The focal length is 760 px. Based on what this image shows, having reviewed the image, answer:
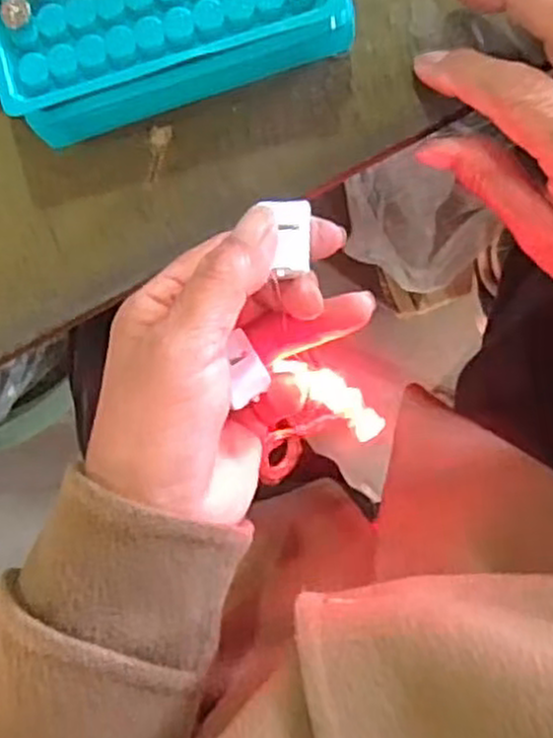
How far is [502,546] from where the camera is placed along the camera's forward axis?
0.333 metres

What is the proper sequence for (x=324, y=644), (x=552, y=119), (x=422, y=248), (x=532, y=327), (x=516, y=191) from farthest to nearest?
(x=422, y=248)
(x=532, y=327)
(x=516, y=191)
(x=552, y=119)
(x=324, y=644)

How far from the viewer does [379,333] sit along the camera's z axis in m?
0.966

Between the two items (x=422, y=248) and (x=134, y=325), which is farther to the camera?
(x=422, y=248)

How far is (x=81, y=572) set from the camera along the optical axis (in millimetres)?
247

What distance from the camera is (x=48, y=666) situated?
0.246m

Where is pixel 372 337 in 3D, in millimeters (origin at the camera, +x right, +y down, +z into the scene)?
(120, -40, 968)

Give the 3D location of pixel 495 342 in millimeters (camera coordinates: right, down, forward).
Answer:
(129, -16, 455)

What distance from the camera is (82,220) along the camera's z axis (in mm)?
315

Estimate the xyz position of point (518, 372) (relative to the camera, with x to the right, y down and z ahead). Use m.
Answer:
(0.137, 0.002, 0.437)

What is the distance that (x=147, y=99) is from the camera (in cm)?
29.2

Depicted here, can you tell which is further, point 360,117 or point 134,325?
point 360,117

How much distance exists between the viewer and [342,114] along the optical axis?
1.005ft

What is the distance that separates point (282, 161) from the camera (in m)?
0.309

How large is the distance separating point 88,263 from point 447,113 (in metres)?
0.157

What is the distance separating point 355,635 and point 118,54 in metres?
0.219

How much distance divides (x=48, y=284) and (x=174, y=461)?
11.2cm

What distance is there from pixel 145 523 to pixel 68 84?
0.545 ft

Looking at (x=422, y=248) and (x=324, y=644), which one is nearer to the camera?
(x=324, y=644)

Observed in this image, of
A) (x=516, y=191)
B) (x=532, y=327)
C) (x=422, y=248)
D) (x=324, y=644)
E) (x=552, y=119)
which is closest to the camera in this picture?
(x=324, y=644)

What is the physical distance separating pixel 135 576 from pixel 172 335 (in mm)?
80

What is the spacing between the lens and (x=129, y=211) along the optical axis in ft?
1.031

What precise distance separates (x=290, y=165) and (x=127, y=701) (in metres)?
0.207
